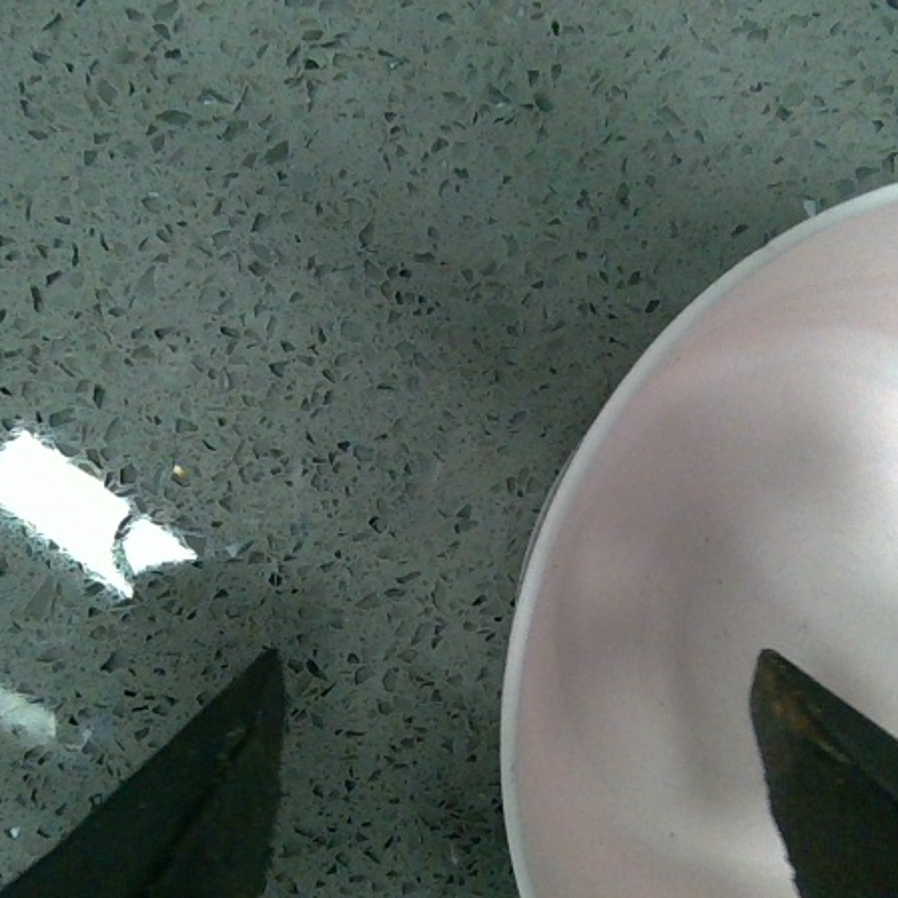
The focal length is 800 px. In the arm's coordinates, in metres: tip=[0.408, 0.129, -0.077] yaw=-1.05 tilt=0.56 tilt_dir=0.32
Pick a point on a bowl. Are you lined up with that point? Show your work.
Bowl: at (826, 476)
Spot straight below the gripper: (471, 642)
Offset right in the picture ≈ 0.057 m
Offset up in the picture ≈ 0.026 m
Picture right, in the arm's axes = (cos(yaw), sin(yaw)) = (cos(-1.05), sin(-1.05)) = (0.498, -0.867)
Picture up, in the arm's axes = (-sin(yaw), cos(yaw)) = (0.867, 0.498)
Move = offset right × picture right + offset up × picture up = 0.057 × (0.498, -0.867) + 0.026 × (0.867, 0.498) = (0.051, -0.036) m
New position = tip + move = (0.408, 0.129) + (0.051, -0.036) = (0.459, 0.093) m
Distance to move = √(0.051² + (-0.036)²) = 0.062 m
Lined up (within 0.02 m)? 0.062 ≥ 0.02, so no
